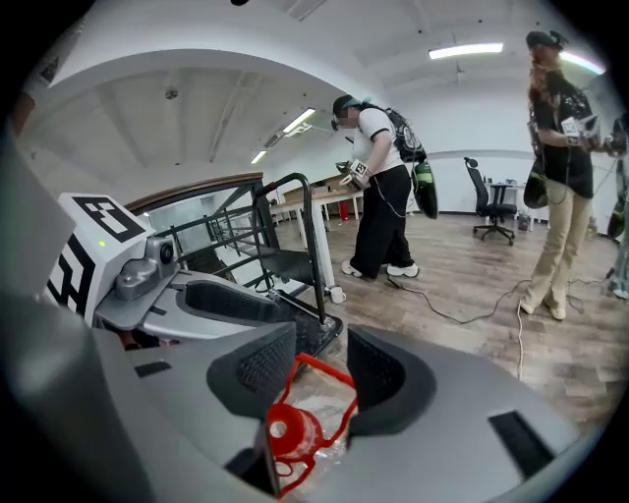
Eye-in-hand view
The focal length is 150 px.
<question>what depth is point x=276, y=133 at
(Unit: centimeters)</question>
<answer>361.0 cm</answer>
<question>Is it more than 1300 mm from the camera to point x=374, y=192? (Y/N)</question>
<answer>N</answer>
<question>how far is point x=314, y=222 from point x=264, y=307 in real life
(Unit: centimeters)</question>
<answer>88.9 cm</answer>
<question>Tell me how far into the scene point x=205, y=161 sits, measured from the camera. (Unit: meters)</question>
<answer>4.645 m</answer>
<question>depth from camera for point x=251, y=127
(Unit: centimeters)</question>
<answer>353.1 cm</answer>
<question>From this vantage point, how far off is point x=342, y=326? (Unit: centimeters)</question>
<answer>64.1 cm</answer>
